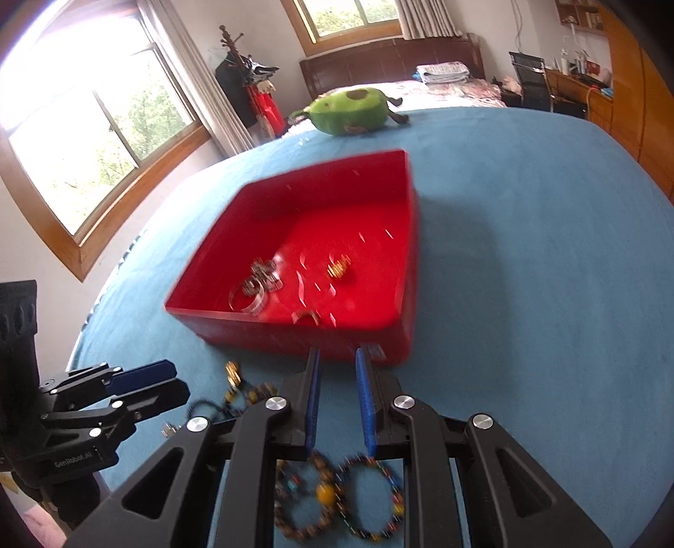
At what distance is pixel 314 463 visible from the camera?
16.4cm

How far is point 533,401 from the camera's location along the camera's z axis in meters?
0.135

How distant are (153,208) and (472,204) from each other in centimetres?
169.3

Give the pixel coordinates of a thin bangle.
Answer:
(249, 297)

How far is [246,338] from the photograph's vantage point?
21.5 centimetres

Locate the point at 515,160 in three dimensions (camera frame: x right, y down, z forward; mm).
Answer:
(273, -194, 291)

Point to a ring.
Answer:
(304,313)

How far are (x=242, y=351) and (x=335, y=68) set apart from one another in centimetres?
275.8

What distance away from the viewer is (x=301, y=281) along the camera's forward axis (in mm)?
281

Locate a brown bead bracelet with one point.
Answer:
[303,502]

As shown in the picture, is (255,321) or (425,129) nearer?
(255,321)

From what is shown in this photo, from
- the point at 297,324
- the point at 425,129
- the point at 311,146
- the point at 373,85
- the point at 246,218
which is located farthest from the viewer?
the point at 373,85

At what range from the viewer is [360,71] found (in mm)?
1856

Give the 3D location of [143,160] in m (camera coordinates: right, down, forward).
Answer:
(-1.284, -0.846, 1.214)

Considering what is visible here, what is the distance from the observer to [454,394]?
164 millimetres

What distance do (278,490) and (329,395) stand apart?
94 millimetres

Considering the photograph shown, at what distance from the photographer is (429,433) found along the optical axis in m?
0.061

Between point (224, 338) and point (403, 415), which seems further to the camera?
point (224, 338)

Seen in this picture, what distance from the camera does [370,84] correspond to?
185.8cm

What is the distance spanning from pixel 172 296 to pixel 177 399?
0.520 ft
